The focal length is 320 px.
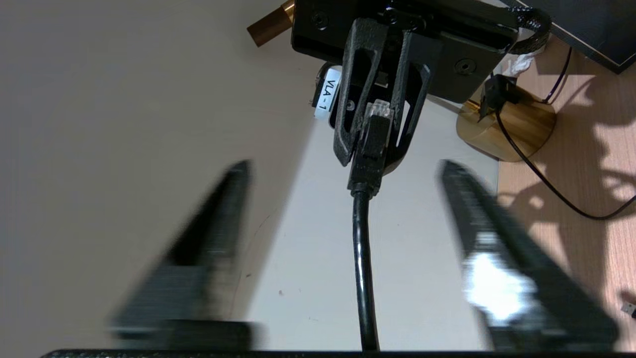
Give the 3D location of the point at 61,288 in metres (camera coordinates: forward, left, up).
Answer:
(0.368, 0.297, -0.123)

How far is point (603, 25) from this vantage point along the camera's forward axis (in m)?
0.431

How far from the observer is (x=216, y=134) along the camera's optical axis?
1.613 feet

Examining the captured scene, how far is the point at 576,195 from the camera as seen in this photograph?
46.3cm

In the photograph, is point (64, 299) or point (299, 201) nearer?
point (64, 299)

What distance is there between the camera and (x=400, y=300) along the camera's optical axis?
479 mm

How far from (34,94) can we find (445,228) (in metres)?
0.648

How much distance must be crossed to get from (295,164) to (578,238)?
41.7 centimetres

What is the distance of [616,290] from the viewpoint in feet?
1.217

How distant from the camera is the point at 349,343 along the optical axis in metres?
0.432

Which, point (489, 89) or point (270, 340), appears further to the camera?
point (489, 89)

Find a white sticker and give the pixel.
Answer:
(325, 95)

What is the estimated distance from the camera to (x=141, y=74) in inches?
19.23

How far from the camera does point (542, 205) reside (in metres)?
0.513

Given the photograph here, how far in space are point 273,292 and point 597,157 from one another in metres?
0.498

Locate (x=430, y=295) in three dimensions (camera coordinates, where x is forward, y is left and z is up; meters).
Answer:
(0.496, -0.177, -0.174)

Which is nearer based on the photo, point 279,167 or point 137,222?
point 137,222

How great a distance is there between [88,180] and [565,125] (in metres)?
0.728
